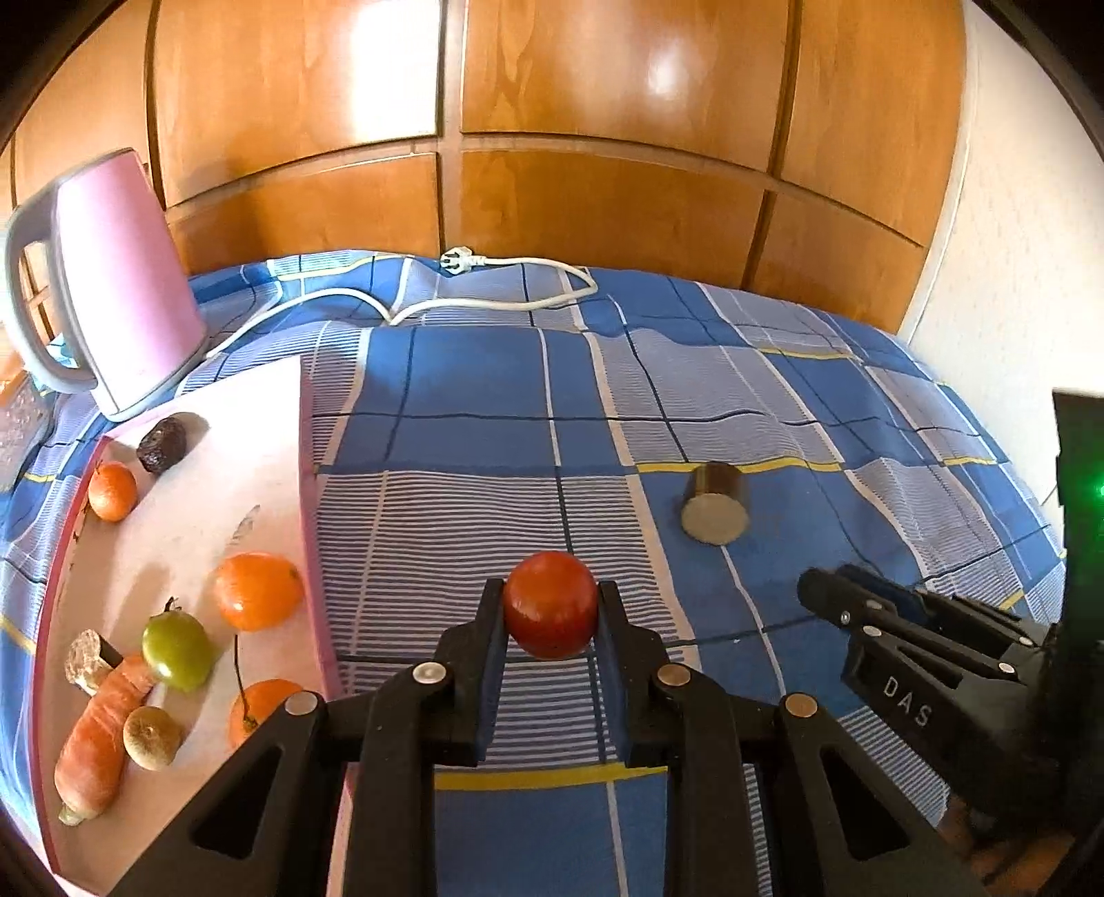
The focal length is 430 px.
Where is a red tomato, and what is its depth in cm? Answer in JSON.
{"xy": [550, 596], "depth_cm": 10.5}
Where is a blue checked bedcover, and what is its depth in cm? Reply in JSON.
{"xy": [473, 440], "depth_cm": 24.1}
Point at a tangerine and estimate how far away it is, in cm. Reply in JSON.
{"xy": [259, 590], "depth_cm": 12.9}
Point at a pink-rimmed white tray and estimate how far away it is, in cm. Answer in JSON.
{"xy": [243, 434], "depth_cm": 22.1}
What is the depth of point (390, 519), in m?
0.20
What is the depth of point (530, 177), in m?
0.37
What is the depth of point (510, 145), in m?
0.34
